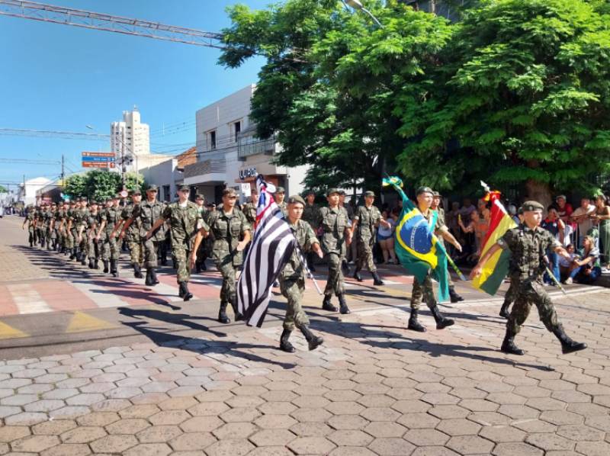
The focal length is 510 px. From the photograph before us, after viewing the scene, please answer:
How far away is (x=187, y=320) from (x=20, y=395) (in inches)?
116

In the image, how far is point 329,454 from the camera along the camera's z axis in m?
3.32

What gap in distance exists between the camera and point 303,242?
20.5 ft

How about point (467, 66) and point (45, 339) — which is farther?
point (467, 66)

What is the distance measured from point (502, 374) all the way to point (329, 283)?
138 inches

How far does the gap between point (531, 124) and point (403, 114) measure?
3.19m

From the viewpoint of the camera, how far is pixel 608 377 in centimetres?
480

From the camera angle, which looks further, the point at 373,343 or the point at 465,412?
the point at 373,343

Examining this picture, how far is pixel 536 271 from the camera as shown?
551cm

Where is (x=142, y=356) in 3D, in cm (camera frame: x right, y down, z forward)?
(-174, 138, 549)

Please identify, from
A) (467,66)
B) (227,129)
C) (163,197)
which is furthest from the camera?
(163,197)

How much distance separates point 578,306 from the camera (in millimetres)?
8555

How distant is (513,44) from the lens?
11.5m

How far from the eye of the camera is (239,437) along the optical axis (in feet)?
11.7

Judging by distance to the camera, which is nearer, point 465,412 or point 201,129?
point 465,412

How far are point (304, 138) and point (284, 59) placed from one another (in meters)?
4.06

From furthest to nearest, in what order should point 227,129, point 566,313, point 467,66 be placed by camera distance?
point 227,129 → point 467,66 → point 566,313

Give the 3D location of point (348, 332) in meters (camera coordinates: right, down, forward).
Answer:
(0.57, 1.35, 6.62)

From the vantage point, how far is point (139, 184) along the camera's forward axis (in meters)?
44.8

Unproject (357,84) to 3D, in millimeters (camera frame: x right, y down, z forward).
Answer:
(1434, -3947, 14000)

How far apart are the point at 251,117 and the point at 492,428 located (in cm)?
1864

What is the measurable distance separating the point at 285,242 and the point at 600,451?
3.50m

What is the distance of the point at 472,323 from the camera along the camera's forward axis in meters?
7.17
